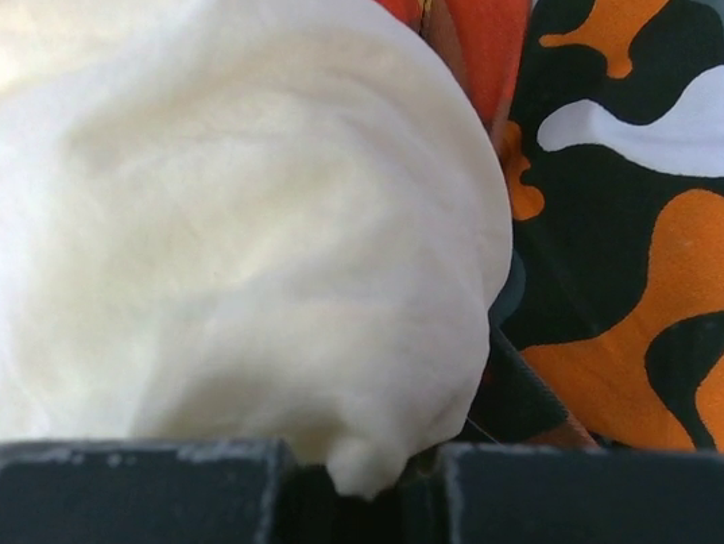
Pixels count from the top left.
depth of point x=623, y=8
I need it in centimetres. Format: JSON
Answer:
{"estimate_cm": 21.0}
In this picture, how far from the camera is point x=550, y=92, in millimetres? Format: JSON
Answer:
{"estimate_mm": 216}
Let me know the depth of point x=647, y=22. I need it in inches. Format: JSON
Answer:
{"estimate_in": 8.1}
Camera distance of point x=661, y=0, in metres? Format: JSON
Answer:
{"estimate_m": 0.204}
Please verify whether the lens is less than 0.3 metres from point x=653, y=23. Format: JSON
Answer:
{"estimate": true}
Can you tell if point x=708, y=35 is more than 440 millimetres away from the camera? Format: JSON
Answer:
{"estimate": false}
